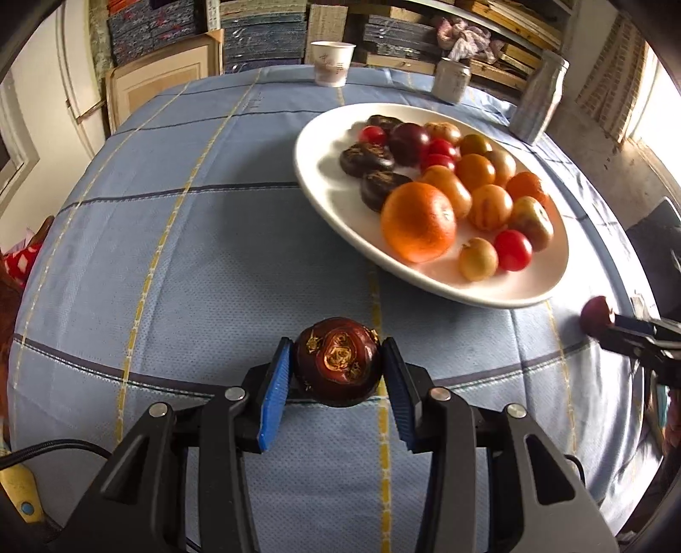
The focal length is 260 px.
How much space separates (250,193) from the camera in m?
0.20

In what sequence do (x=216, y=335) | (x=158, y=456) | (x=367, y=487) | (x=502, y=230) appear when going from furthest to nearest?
1. (x=502, y=230)
2. (x=216, y=335)
3. (x=367, y=487)
4. (x=158, y=456)

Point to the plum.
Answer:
(595, 315)

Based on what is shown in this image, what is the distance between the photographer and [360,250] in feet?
0.43

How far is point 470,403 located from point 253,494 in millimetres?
132

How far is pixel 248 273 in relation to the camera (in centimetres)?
16.2

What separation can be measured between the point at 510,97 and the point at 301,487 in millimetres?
1715

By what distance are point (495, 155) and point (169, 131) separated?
39.6 centimetres

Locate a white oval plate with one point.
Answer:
[332, 200]

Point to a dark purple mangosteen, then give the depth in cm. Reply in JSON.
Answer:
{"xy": [339, 362], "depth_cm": 10.4}

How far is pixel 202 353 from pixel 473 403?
16.2cm

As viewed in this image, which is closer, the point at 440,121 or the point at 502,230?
the point at 502,230

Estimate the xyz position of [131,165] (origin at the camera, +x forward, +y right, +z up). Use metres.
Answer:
(0.215, -0.243, 0.136)

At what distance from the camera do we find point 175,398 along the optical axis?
0.382 ft

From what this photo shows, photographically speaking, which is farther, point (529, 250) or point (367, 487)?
point (529, 250)

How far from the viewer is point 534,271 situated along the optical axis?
0.16 metres

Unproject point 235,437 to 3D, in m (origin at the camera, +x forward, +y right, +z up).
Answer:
(0.060, -0.028, -0.044)

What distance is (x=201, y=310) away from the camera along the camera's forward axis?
0.15 m

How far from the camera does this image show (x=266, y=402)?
0.07 metres

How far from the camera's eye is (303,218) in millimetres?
189
